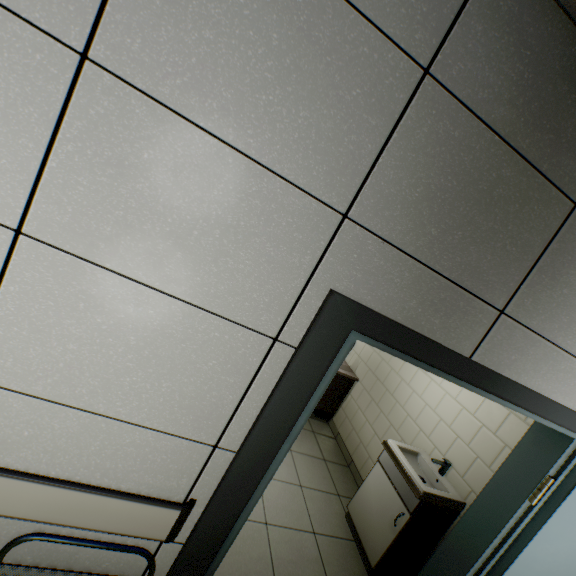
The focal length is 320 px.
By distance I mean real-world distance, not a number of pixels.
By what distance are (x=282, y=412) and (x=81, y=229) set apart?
2.96ft

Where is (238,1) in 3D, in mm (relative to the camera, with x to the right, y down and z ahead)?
(-128, -739, 837)

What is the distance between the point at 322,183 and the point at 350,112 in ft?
0.72

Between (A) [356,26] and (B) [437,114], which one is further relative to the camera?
(B) [437,114]

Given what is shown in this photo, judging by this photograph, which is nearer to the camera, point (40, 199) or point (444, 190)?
point (40, 199)

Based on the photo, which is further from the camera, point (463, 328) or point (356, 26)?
point (463, 328)

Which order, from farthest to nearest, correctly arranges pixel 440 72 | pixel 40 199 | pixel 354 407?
1. pixel 354 407
2. pixel 440 72
3. pixel 40 199

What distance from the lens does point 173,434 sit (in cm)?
116

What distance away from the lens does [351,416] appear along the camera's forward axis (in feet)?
14.8

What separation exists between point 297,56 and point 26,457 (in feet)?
5.01

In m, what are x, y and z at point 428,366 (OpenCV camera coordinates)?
(0.58, 0.33, 1.32)

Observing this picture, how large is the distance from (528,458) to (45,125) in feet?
8.62

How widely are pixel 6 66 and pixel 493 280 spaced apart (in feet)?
5.40

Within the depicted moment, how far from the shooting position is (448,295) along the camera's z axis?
1240 millimetres

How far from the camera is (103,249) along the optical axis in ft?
3.08

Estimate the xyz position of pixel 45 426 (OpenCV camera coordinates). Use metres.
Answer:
(-0.80, 0.46, 1.05)

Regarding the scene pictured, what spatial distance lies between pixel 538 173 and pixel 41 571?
2292mm

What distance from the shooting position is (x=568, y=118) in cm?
113

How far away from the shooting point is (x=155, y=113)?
87 cm

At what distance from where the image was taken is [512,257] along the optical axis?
49.3 inches

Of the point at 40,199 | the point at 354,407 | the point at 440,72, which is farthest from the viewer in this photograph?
the point at 354,407

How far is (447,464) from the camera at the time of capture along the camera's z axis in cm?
295

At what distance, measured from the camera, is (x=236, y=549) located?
2415 millimetres
